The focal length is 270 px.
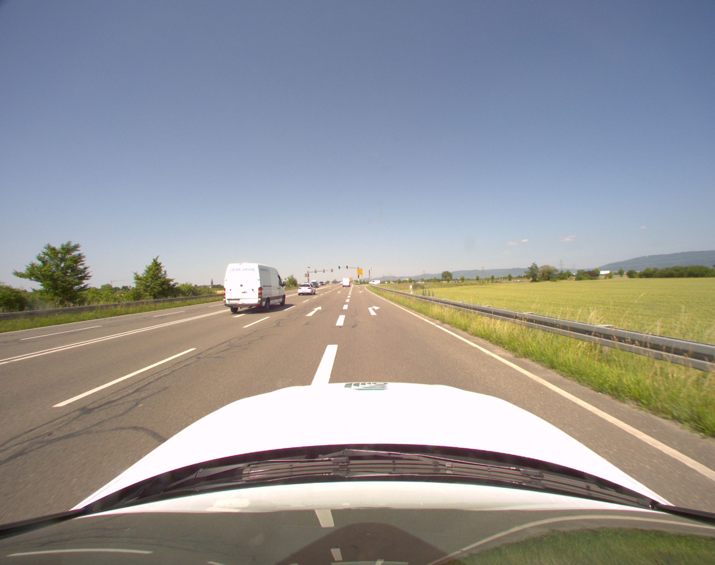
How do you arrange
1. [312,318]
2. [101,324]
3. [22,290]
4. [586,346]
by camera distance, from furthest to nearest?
[22,290]
[101,324]
[312,318]
[586,346]

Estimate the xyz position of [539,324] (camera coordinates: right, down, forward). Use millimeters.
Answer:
(3785, 918, 5712)

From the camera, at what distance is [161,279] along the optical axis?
2879 cm

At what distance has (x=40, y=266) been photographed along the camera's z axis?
18.6 m

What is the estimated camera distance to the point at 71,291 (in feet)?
64.3

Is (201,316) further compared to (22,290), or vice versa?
(22,290)

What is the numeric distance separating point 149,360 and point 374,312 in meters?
9.31

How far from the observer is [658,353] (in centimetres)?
350

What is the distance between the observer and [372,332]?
8209mm

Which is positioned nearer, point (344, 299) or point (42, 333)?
point (42, 333)

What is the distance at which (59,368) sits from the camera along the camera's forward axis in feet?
16.7

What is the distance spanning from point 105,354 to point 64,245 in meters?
21.6

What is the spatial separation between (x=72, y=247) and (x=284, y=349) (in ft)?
81.1

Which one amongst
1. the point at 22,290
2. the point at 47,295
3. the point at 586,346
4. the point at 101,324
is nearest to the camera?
the point at 586,346

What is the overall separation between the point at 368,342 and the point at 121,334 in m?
8.14

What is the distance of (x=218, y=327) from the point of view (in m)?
9.65

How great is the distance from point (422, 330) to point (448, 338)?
1280mm

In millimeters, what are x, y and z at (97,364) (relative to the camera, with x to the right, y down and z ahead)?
(-5284, 1645, 5335)

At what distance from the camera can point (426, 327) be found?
900 cm

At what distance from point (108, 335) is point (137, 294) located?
73.4ft

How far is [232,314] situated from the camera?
14.1 metres

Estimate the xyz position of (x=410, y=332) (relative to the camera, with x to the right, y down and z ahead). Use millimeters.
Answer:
(1444, 1542, 8041)

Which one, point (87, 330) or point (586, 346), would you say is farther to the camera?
point (87, 330)
